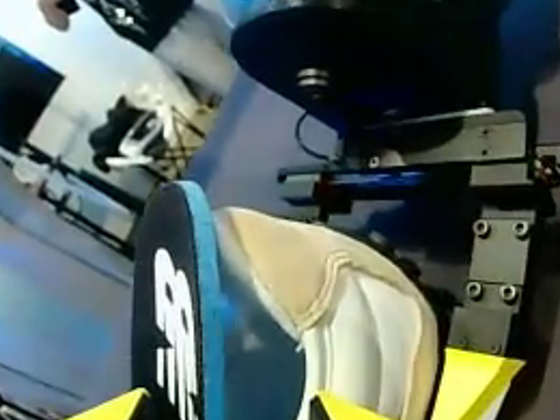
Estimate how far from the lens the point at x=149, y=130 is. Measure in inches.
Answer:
Somewhere near 89 in.
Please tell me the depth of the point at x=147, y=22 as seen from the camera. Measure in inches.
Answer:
56 in or so.
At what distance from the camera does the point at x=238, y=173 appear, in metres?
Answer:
Close to 0.41 m.
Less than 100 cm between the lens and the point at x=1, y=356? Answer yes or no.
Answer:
Yes.
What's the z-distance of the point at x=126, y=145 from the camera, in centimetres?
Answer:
224 cm.
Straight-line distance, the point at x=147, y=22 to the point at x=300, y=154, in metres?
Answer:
About 1.32 m apart.
